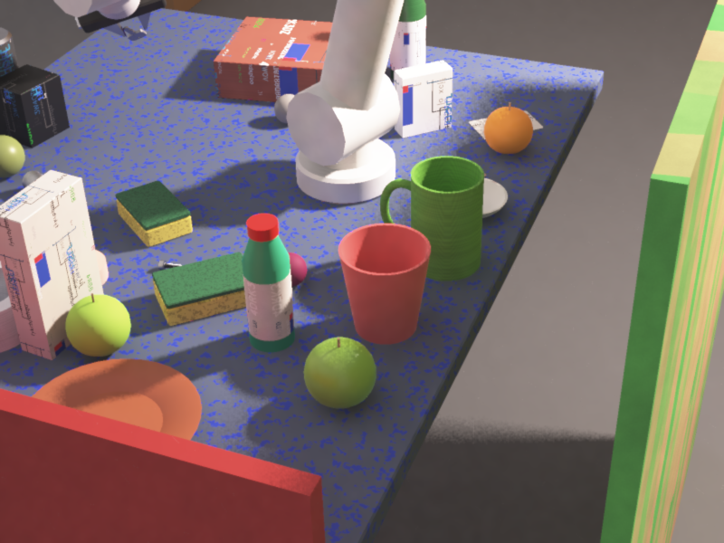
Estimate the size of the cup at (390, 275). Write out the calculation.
Real size ≈ 12.1 cm
Edge pixels: (379, 224), (404, 340)
Size in pixels = sqrt((404 - 379)^2 + (340 - 224)^2) = 119 px
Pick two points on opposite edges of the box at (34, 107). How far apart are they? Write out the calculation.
Real size ≈ 10.6 cm
Edge pixels: (34, 67), (34, 146)
Size in pixels = 146 - 67 = 79 px
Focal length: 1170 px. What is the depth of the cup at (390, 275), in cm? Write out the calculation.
Distance = focal length * real size / size in pixels = 1170 * 12.1 / 119 = 119.0 cm
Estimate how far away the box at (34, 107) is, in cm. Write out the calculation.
Distance = focal length * real size / size in pixels = 1170 * 10.6 / 79 = 157.0 cm
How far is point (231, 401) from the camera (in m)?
1.122
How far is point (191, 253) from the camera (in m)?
1.330
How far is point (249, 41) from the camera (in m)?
1.667
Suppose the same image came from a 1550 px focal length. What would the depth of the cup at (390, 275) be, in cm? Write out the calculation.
Distance = focal length * real size / size in pixels = 1550 * 12.1 / 119 = 157.6 cm
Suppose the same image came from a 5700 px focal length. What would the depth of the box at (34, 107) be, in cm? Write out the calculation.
Distance = focal length * real size / size in pixels = 5700 * 10.6 / 79 = 764.8 cm
